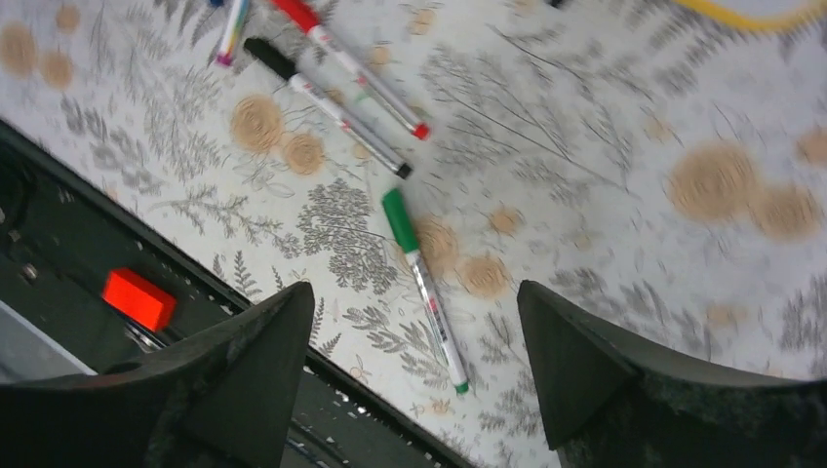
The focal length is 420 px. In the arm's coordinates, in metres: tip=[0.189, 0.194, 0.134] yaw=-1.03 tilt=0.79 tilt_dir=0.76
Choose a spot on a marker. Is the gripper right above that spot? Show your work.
Marker: pixel (391, 200)
Where the gripper would land: (461, 245)
Error right in the picture: about -0.043 m
Error up in the picture: about 0.031 m
Picture right, in the arm's axes = (cos(yaw), sin(yaw)) = (cos(-1.03), sin(-1.03)) = (0.515, -0.857)
Picture up, in the arm's axes = (-sin(yaw), cos(yaw)) = (0.857, 0.515)
Move = error right * picture right + error up * picture up = -0.043 * (0.515, -0.857) + 0.031 * (0.857, 0.515) = (0.004, 0.053) m
Goal = tip + move = (0.189, 0.194) + (0.004, 0.053) = (0.193, 0.247) m
Length of the move = sqrt(0.004^2 + 0.053^2) = 0.053 m
Lined up (within 0.02 m)? 0.053 >= 0.02, so no
